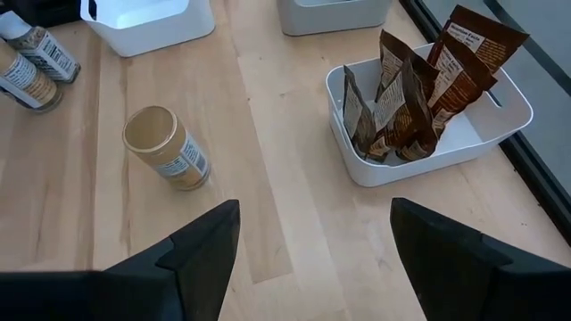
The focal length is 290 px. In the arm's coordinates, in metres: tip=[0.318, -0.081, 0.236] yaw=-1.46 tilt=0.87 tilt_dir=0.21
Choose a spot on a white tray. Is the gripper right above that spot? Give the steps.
White tray: at (484, 125)
Spot straight below the gripper: (321, 284)
Gap right in the image ≈ 0.214 m
Gap up in the image ≈ 0.178 m
Image right, in the arm's axes = (cos(yaw), sin(yaw)) = (cos(-1.46), sin(-1.46)) = (0.111, -0.994)
Image up, in the arm's axes = (-sin(yaw), cos(yaw)) = (0.994, 0.111)
Move = gap right · image right + gap up · image up = 0.214 · (0.111, -0.994) + 0.178 · (0.994, 0.111) = (0.201, -0.193) m
Target = tip + move = (0.318, -0.081) + (0.201, -0.193) = (0.519, -0.274) m
Length of the move = √(0.201² + (-0.193)²) = 0.279 m
Lined up (within 0.02 m)? 0.279 ≥ 0.02, so no
